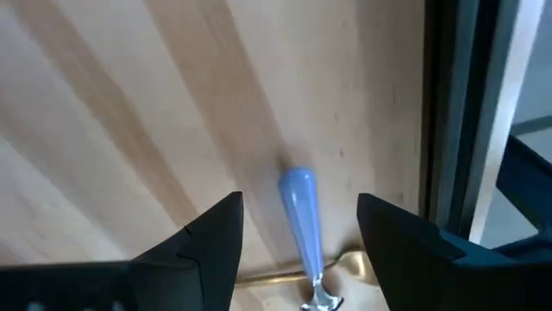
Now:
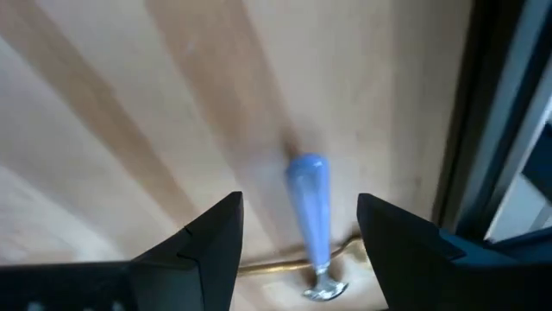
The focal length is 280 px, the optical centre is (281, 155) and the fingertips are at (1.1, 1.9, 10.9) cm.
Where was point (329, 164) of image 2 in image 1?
[318, 178]
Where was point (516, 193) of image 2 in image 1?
[494, 209]
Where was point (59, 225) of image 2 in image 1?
[70, 224]
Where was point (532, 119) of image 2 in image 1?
[486, 125]
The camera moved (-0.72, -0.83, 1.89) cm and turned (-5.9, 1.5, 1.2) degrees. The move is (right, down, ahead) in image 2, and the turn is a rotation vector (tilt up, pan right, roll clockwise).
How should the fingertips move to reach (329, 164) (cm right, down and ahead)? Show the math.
Same point in image 1: (318, 178)
Lens distortion: small
Without the rotation = (318, 178) rotated by (5.9, -1.5, -1.2) degrees = (311, 148)
Shift in x = 311 - 329 = -18 px
Pixels from centre = 311 - 281 = 30 px
Depth = (focal length × move right - pixels from centre × move ahead) / shift = (280 × (-0.72) - 30 × 1.89) / (-18) = (-201.6 - 56.7) / (-18) = -258.3 / (-18) = 14.4 cm
Right of the camera = (x - centre x) × depth / focal length = (329 - 281) × 14.4 / 280 = 2.5 cm
Down from the camera = (y - centre y) × depth / focal length = (164 - 155) × 14.4 / 280 = 0.5 cm
Offset = (right, down, depth) - fingertips = (2.5, 0.5, 14.4) - (1.1, 1.9, 10.9) = (1.4, -1.4, 3.5) cm
Would closing now pinch that exact spot? no
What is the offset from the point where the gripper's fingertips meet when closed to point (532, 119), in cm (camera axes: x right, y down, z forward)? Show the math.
Same point in image 1: (486, 125)
Lens distortion: small
Without the rotation = (486, 125) rotated by (5.9, -1.5, -1.2) degrees = (477, 92)
Shift in x = 477 - 532 = -55 px
Pixels from centre = 477 - 281 = 196 px
Depth = (focal length × move right - pixels from centre × move ahead) / shift = (280 × (-0.72) - 196 × 1.89) / (-55) = (-201.6 - 370.44) / (-55) = -572.04 / (-55) = 10.4 cm
Right of the camera = (x - centre x) × depth / focal length = (532 - 281) × 10.4 / 280 = 9.3 cm
Down from the camera = (y - centre y) × depth / focal length = (119 - 155) × 10.4 / 280 = -1.3 cm
Offset = (right, down, depth) - fingertips = (9.3, -1.3, 10.4) - (1.1, 1.9, 10.9) = (8.2, -3.2, -0.5) cm
Would closing now pinch that exact spot? no
